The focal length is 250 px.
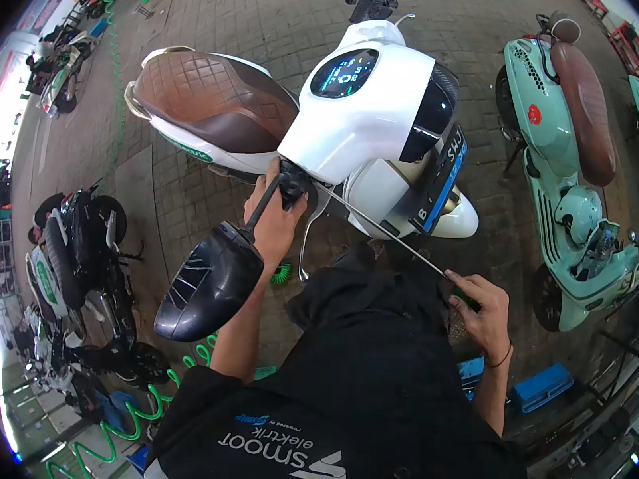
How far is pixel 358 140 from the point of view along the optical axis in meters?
0.330

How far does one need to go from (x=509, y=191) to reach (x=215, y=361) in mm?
1597

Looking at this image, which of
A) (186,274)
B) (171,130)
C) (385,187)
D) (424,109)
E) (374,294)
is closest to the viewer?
(186,274)

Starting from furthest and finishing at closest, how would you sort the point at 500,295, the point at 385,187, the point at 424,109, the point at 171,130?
1. the point at 171,130
2. the point at 385,187
3. the point at 500,295
4. the point at 424,109

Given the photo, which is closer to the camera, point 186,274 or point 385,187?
point 186,274

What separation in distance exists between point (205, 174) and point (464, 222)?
61.63 inches

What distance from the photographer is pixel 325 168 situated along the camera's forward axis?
35.4 cm

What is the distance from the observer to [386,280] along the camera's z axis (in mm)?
421

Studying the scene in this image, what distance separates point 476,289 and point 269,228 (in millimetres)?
319

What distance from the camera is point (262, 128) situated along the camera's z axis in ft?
2.384

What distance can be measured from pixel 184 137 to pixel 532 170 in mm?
1561

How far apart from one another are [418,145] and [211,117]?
715 mm

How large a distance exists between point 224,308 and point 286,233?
6.87 inches

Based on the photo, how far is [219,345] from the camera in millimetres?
343

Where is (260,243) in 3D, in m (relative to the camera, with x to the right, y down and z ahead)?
(-0.080, 0.006, 0.333)

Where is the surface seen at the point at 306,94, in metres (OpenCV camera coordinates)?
(-0.025, -0.246, 0.369)

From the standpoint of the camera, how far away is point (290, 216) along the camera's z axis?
0.364m

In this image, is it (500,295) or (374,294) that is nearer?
(500,295)

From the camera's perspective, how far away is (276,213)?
0.339 m

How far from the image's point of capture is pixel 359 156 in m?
0.348

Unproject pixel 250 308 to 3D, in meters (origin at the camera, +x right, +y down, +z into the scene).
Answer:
(-0.100, 0.099, 0.337)

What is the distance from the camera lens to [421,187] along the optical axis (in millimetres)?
513

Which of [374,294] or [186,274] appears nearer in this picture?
[186,274]
